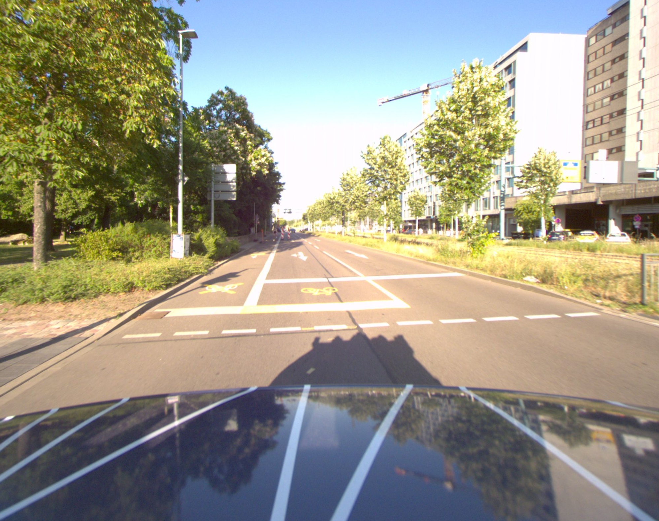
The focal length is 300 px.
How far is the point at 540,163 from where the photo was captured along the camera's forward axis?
72.6 ft

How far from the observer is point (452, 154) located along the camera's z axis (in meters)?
12.4

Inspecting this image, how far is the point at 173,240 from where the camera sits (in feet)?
35.3

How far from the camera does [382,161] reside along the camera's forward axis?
2016 centimetres

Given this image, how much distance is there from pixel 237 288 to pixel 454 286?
590 cm

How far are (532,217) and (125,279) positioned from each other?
46676 millimetres

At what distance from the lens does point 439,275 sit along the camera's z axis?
10195 millimetres

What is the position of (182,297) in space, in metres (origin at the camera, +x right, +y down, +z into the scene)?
(-3.66, 0.91, 7.33)

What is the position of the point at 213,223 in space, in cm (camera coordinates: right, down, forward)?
(-726, -230, 1799)

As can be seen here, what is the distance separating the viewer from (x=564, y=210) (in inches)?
1790

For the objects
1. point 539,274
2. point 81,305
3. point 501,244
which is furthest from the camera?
point 501,244

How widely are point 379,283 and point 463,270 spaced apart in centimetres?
331

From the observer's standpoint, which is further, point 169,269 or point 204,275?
point 204,275

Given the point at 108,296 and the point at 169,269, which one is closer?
the point at 108,296

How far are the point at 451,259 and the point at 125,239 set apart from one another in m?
12.7

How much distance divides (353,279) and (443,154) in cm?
617

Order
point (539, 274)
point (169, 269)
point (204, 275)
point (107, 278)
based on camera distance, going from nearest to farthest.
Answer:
point (107, 278), point (539, 274), point (169, 269), point (204, 275)

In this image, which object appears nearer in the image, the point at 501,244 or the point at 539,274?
the point at 539,274

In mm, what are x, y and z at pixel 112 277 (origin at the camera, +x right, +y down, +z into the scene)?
(-5180, 401, 6865)

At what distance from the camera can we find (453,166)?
1117 centimetres

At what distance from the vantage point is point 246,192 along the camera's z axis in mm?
29846

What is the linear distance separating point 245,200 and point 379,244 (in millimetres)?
15563

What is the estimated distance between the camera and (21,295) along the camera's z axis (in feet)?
19.2
